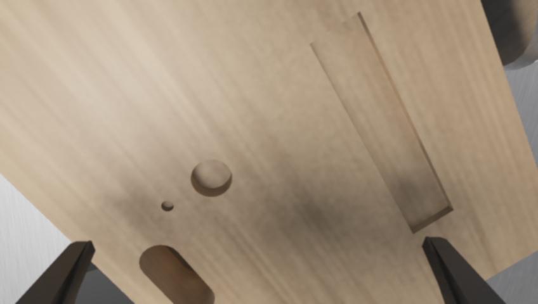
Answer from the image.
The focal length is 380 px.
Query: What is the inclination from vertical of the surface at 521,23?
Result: 0 degrees
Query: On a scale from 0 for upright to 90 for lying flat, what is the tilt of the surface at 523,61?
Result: 21 degrees
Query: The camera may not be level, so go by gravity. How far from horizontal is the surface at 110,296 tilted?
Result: 0 degrees
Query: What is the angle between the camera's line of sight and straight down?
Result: 22 degrees
